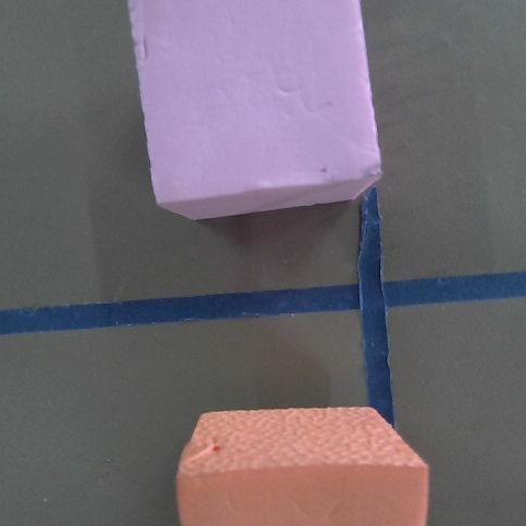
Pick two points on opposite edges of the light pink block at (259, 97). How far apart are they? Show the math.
Actual size ≈ 6.2 cm
Endpoints: (143, 112), (369, 83)
Apparent size = √((369 − 143)² + (112 − 83)²) = 228 px
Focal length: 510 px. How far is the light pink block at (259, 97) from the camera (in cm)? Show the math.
Depth = focal length × actual size ÷ apparent size = 510 × 6.2 ÷ 228 = 13.9 cm
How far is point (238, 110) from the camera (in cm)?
13.8
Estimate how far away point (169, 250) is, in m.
0.199
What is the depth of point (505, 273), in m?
0.193
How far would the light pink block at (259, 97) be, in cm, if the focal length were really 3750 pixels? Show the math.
Depth = focal length × actual size ÷ apparent size = 3750 × 6.2 ÷ 228 = 102.0 cm
